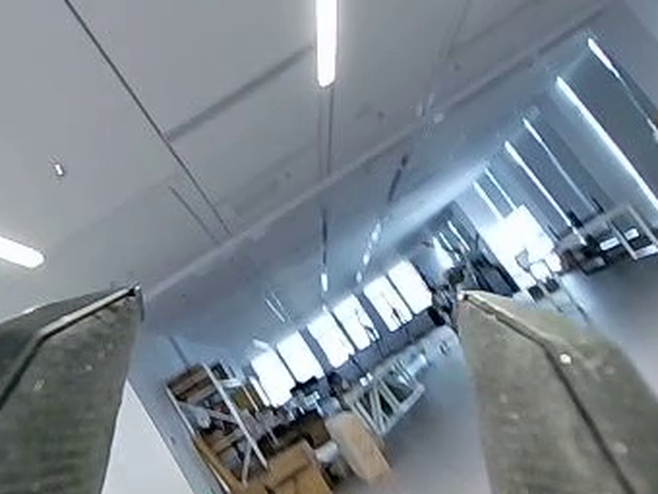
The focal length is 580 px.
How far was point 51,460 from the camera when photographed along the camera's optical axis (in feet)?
0.223

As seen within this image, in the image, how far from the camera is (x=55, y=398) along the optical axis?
7.0 centimetres

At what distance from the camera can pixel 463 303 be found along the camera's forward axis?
0.097m

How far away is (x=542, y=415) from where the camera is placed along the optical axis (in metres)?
0.068

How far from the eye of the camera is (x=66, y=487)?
72 mm

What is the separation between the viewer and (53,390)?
6.9cm

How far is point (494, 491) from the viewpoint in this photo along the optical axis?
0.082 meters

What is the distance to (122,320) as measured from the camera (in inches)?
3.68

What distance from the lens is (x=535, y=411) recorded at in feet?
0.230

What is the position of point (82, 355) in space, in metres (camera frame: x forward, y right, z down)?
(0.077, -0.033, 0.015)
